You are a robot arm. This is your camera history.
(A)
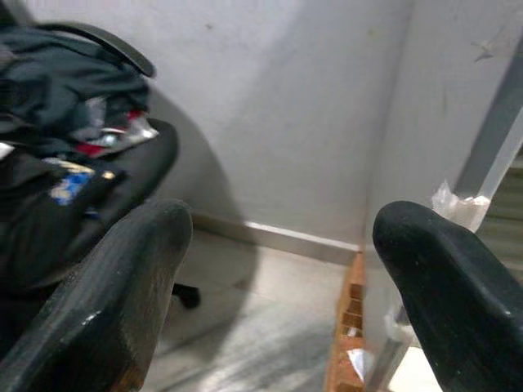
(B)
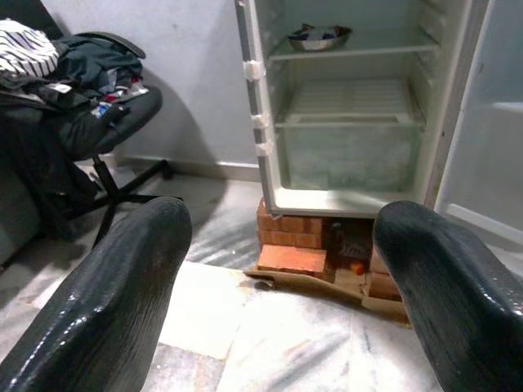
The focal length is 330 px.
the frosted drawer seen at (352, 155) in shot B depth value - 90 cm
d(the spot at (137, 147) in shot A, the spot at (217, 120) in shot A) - 23 cm
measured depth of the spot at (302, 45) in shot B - 76 cm
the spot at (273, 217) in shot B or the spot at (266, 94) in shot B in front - The spot at (266, 94) in shot B
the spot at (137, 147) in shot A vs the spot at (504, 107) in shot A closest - The spot at (504, 107) in shot A
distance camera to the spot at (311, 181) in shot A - 85 cm
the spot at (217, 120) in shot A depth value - 83 cm
